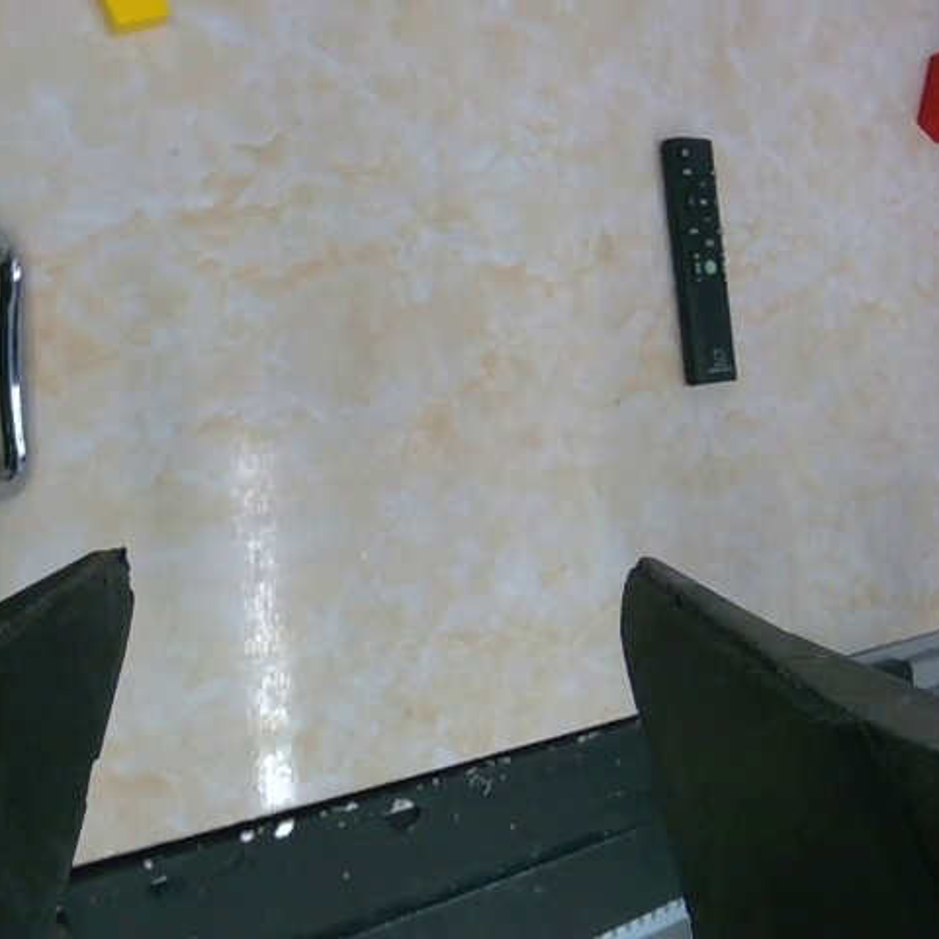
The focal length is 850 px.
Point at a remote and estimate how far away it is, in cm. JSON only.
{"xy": [685, 151], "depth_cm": 51.5}
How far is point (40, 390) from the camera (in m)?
0.340
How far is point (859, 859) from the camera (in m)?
0.075
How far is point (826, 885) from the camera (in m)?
0.080
